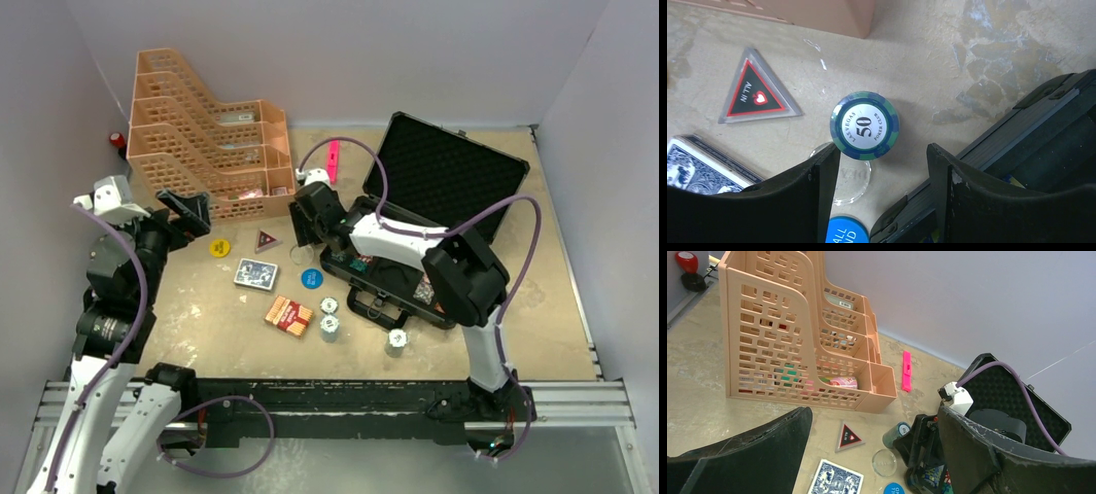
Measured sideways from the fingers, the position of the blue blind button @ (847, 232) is 3.3 cm left.
